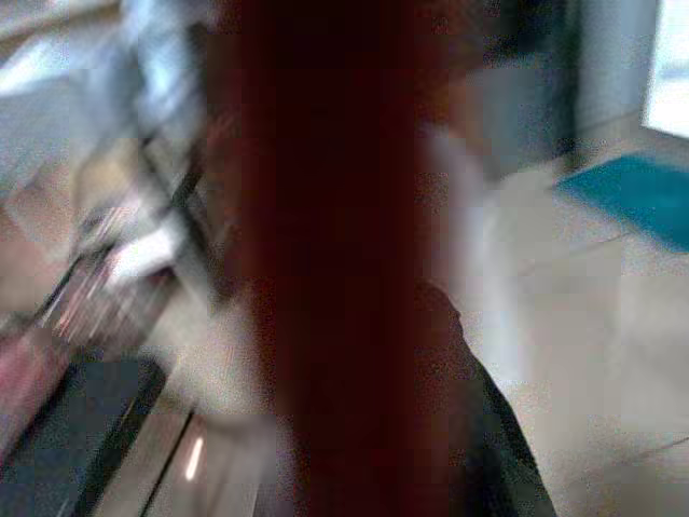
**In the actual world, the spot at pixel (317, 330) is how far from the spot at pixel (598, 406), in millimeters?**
Roughly 983 millimeters in a straight line.

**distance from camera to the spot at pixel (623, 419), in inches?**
Around 32.8 inches.

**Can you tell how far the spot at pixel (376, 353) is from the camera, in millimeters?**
The spot at pixel (376, 353) sits about 69 millimeters away.

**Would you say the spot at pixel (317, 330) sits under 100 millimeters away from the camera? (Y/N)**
Y

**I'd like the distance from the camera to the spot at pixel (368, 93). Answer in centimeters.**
It's 9.0 centimeters away.

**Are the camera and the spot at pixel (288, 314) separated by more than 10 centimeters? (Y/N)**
N

